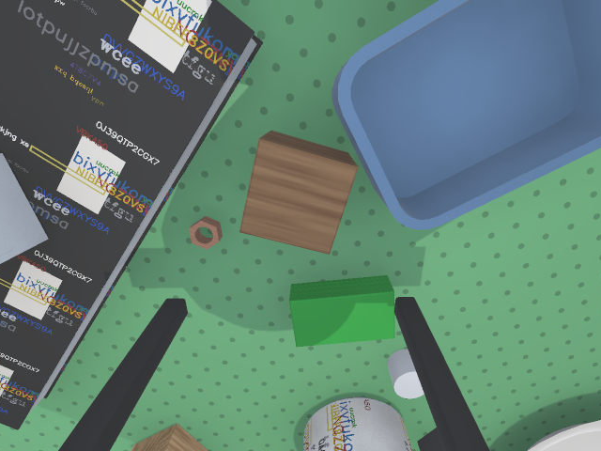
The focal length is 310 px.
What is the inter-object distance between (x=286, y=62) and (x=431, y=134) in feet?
0.22

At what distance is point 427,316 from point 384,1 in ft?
0.50

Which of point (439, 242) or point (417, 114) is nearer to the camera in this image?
point (417, 114)

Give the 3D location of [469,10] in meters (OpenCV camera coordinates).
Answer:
(0.065, -0.082, 0.115)

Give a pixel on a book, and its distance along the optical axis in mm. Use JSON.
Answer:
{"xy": [73, 159], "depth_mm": 124}

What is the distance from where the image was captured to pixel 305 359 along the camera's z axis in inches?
7.24

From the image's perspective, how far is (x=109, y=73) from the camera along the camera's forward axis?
112 millimetres

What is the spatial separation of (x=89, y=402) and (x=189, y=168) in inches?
6.57

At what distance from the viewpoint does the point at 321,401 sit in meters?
0.20

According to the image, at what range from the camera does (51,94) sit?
0.12m

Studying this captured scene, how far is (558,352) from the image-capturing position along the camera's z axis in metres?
0.18

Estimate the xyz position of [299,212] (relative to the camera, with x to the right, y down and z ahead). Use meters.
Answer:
(0.000, -0.005, 0.113)

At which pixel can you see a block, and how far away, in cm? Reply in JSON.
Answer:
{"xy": [343, 311], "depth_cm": 15.1}

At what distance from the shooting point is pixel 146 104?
11.6 centimetres

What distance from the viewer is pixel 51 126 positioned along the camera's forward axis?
0.12 metres

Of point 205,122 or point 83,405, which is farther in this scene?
point 83,405

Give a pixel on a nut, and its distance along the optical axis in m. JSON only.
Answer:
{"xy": [201, 238], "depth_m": 0.154}

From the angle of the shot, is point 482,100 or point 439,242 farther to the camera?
point 439,242

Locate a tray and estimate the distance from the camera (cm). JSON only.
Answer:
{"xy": [494, 97], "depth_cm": 12.5}

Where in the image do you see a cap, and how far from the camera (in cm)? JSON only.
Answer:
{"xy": [404, 375], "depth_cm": 16.4}

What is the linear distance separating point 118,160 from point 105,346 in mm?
119

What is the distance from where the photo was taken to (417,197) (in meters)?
0.14
